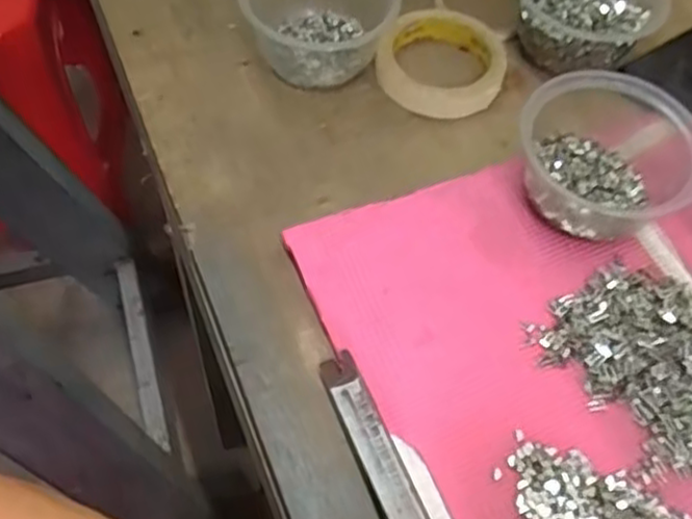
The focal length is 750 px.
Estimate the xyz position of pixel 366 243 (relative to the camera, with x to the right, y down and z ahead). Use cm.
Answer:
(1.3, -1.0, 47.9)

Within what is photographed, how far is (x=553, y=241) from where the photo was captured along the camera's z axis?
48.9 cm

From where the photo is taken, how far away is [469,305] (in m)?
0.462

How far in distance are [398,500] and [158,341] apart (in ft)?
2.864

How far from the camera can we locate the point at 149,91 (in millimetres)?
551

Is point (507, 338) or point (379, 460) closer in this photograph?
point (379, 460)

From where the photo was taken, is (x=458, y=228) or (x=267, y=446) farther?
(x=458, y=228)

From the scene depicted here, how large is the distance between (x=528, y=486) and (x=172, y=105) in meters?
0.359

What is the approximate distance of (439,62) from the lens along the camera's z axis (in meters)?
0.593

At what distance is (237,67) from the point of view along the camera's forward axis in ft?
1.843

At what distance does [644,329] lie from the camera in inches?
17.68

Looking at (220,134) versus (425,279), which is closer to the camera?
(425,279)

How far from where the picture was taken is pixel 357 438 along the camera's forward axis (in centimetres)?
41.4

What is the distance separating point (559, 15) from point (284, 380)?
0.335 metres

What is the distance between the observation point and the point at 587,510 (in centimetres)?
39.8

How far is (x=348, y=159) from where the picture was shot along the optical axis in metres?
0.522

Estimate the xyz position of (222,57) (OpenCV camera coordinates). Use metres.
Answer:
(-0.094, -0.154, 0.568)

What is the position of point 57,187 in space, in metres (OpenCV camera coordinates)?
(-0.347, -0.087, 0.900)

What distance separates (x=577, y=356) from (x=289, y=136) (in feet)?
0.798

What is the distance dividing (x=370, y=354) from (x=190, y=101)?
0.243m

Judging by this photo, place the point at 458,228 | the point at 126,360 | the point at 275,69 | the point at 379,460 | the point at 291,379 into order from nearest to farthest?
1. the point at 379,460
2. the point at 291,379
3. the point at 458,228
4. the point at 275,69
5. the point at 126,360

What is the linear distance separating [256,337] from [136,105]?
21.4 centimetres

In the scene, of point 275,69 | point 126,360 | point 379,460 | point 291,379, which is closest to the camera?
point 379,460
